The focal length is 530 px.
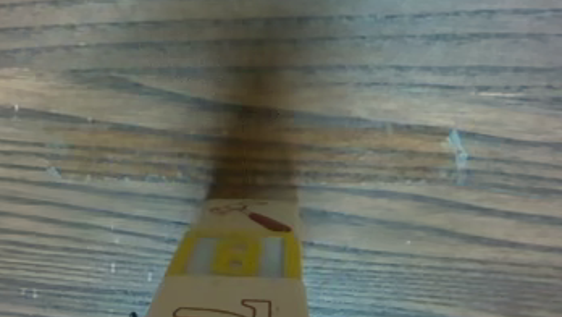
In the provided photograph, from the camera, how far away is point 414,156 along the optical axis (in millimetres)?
163

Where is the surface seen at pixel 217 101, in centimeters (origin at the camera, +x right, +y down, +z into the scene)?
(-2.0, -1.8, 16.0)

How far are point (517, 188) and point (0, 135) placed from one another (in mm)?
164

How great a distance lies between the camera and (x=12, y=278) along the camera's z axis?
0.577ft

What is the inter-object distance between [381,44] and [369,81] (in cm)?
1.1

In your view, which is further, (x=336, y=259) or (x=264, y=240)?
(x=336, y=259)

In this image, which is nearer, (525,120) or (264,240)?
(264,240)

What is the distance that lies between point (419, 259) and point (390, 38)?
0.231 feet

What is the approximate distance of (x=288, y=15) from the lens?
0.154 m

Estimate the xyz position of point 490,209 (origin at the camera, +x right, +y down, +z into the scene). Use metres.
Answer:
(0.064, 0.016, 0.167)

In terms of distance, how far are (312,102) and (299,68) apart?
0.011 m

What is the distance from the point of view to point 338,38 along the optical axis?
0.155 m

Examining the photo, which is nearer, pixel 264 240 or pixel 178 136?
pixel 264 240

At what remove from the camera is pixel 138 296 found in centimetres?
17.7

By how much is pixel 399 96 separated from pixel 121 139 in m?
0.086

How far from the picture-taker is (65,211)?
0.555 feet

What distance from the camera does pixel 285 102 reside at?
0.160 metres

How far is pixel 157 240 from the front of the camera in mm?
171

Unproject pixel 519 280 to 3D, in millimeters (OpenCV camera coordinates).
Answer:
(76, 39, 173)

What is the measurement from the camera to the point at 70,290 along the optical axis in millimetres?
176

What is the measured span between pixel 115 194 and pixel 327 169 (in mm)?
69
